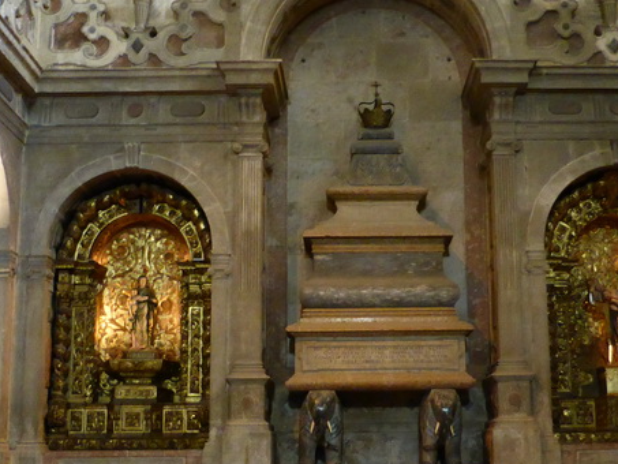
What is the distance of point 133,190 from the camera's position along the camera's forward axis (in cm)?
1006

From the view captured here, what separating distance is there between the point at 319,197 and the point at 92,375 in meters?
2.82

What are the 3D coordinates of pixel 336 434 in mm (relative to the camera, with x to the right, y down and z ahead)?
(238, 1736, 8926)

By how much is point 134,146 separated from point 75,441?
271 cm

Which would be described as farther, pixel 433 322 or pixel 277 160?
pixel 277 160

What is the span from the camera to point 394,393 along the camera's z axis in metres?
9.24

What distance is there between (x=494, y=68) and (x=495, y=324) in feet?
7.62

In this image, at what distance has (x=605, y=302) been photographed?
382 inches

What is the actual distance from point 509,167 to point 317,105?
2322 mm

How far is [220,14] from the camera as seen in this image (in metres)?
9.97

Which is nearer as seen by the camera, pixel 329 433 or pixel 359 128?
pixel 329 433

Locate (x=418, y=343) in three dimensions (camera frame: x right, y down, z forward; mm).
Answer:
(952, 967, 9027)

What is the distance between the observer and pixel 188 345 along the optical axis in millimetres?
9713

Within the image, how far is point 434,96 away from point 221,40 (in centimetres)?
234

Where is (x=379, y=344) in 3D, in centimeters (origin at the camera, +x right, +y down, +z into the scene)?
(62, 98, 904)

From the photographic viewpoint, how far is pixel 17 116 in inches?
374

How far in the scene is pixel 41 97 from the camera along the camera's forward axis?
987 cm

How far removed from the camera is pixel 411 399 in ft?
31.2

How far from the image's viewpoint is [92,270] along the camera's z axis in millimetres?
9957

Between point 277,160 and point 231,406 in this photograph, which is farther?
point 277,160

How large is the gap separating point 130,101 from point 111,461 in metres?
3.28
